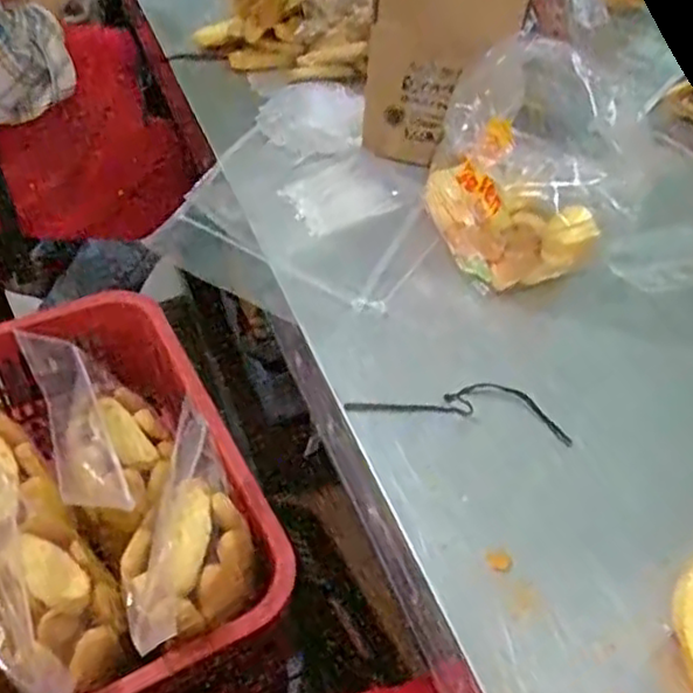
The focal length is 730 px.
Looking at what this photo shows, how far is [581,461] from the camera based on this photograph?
0.575 meters

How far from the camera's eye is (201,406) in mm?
640

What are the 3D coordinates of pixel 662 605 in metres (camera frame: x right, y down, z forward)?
(0.201, 0.165, 0.479)

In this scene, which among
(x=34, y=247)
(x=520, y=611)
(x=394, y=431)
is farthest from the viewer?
(x=34, y=247)

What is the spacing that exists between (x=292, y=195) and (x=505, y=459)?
0.356 meters

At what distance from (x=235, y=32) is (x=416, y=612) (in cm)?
78.8

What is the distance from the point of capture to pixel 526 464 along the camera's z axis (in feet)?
1.847

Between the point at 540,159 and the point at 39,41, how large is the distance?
549mm

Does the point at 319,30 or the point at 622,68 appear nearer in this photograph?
the point at 319,30

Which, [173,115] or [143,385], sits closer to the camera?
[143,385]

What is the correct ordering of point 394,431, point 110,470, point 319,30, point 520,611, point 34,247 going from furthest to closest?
1. point 34,247
2. point 319,30
3. point 110,470
4. point 394,431
5. point 520,611

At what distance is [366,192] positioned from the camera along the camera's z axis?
79.3 cm

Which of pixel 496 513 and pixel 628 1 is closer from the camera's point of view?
pixel 496 513

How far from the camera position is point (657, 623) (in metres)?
0.472

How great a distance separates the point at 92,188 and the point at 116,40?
1.140ft

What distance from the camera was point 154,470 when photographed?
647mm

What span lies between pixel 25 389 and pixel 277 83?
499 mm

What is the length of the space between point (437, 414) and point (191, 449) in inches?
8.14

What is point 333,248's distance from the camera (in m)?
0.718

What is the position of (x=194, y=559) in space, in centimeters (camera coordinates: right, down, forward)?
(-11.9, 16.6, 58.0)

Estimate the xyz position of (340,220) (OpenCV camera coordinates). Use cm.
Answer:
(-0.6, -13.1, 75.3)

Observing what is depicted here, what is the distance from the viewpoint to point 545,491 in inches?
21.62

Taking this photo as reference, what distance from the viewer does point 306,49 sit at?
93.5 centimetres
